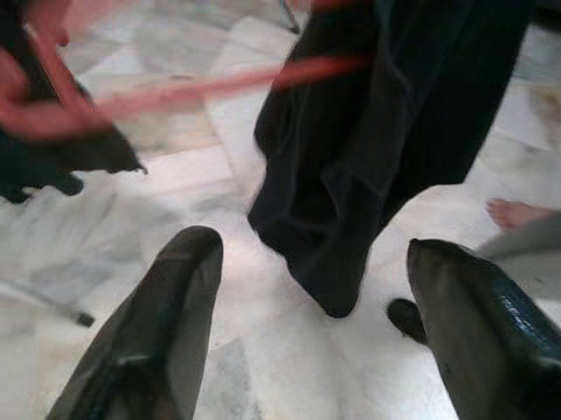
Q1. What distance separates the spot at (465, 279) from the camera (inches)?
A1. about 2.9 in

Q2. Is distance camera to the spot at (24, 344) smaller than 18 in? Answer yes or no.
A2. no

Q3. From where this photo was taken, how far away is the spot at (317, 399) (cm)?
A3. about 70.7 cm

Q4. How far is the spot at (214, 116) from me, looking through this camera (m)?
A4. about 1.024 m

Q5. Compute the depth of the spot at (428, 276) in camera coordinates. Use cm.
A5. about 9.0 cm

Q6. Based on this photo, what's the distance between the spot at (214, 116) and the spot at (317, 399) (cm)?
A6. about 77.1 cm

